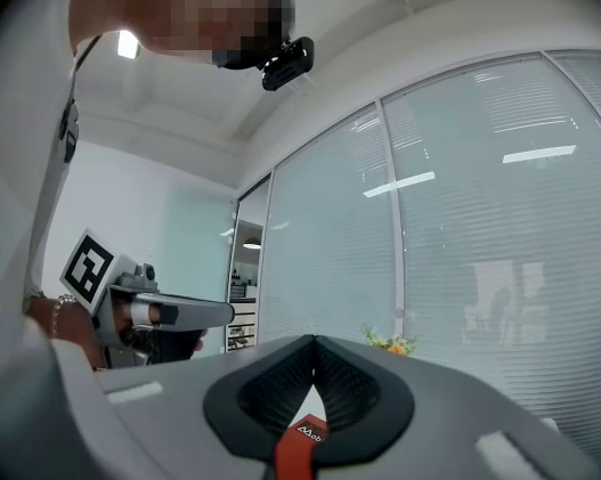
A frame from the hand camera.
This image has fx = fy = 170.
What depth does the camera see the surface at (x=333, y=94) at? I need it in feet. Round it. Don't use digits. four feet
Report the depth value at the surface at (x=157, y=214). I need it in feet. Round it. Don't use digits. six feet
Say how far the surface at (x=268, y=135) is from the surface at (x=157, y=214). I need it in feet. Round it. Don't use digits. six feet
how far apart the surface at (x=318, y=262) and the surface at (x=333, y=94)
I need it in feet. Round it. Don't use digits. five feet
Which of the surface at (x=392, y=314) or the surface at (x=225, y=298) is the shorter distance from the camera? the surface at (x=392, y=314)
